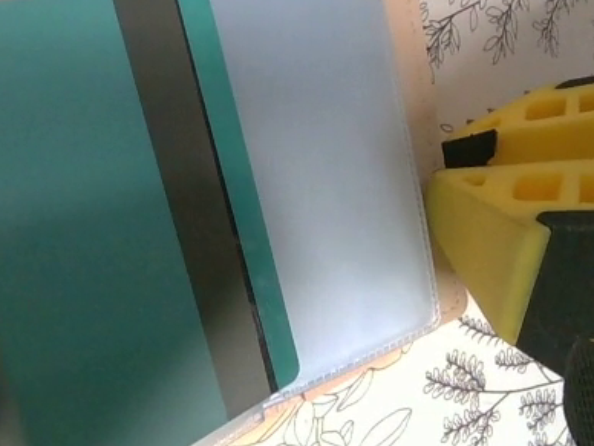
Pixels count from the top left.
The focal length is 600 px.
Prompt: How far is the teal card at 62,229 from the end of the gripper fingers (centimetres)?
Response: roughly 4.2 centimetres

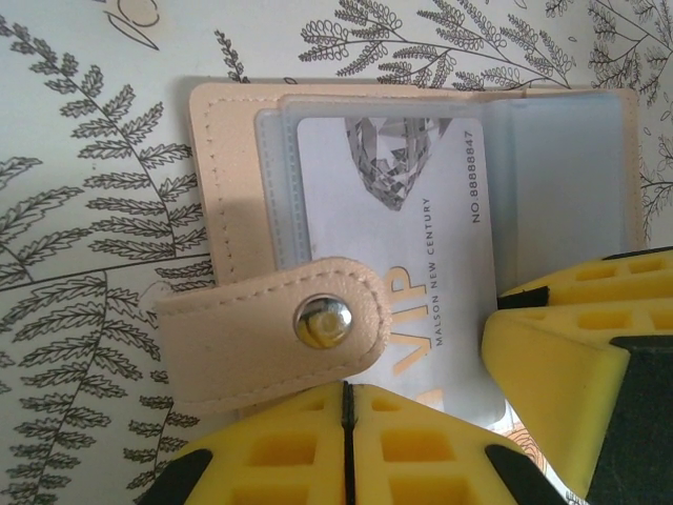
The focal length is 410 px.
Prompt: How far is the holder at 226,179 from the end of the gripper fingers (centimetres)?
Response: roughly 5.7 centimetres

